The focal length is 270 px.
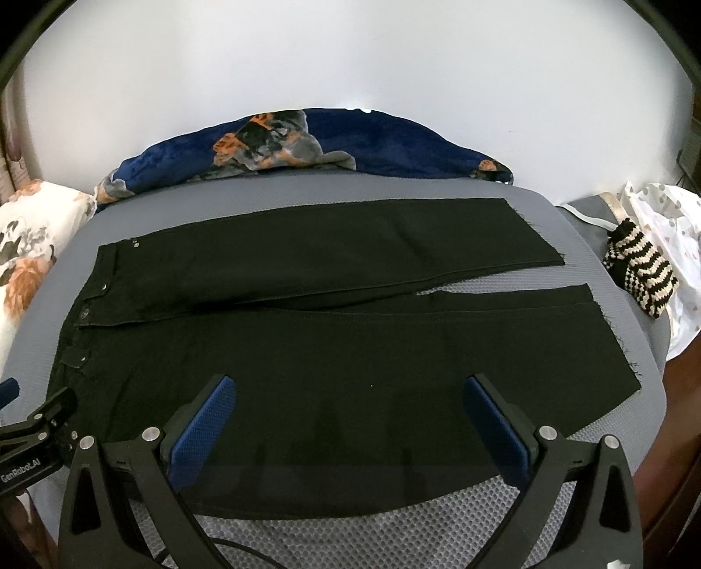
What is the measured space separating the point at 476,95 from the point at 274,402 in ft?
2.241

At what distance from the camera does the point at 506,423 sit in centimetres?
7.4

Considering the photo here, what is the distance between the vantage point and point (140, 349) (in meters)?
0.221

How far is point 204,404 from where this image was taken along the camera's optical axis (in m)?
0.087

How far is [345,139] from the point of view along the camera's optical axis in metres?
0.444

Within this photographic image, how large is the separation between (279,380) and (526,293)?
0.310 metres

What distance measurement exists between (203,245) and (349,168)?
0.315m

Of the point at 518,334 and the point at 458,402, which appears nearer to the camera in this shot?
the point at 458,402

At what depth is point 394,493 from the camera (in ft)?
0.528

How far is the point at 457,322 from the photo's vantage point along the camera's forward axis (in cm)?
26.0

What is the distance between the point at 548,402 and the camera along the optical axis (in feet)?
0.670

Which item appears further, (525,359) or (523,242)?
(523,242)

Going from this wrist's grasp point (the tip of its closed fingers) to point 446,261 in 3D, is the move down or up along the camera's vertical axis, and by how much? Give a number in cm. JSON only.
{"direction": "up", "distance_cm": 8.7}

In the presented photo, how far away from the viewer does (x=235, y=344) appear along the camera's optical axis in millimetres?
234

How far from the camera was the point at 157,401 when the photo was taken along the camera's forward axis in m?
0.189

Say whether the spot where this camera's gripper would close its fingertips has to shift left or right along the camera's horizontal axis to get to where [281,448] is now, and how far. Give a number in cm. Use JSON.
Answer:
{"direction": "left", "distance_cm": 5.3}

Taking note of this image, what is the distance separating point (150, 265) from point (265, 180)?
0.275 m

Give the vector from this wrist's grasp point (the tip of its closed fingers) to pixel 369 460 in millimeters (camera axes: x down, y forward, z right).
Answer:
(84, 50, 14)

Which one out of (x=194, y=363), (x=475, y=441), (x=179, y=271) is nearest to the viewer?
(x=475, y=441)

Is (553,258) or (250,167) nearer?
(553,258)

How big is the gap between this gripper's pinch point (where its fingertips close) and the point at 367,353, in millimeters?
109

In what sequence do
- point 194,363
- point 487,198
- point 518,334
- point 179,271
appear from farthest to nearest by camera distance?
point 487,198, point 179,271, point 518,334, point 194,363

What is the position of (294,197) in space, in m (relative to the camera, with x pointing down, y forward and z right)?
(-0.172, 0.424, -0.092)

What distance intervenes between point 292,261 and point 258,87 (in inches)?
17.32

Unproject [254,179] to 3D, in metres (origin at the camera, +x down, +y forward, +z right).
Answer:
(-0.241, 0.478, -0.189)

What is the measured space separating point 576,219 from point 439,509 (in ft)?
2.830

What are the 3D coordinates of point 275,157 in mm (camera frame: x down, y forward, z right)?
(-274, 456, -143)
